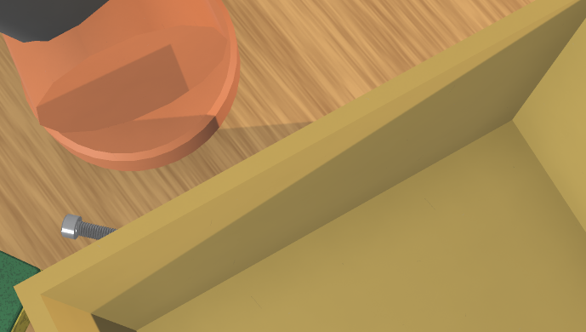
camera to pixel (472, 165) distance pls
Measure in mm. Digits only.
615

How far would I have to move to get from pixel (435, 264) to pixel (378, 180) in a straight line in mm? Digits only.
76

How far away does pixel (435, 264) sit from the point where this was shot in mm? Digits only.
600

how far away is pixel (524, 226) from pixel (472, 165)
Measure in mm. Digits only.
51

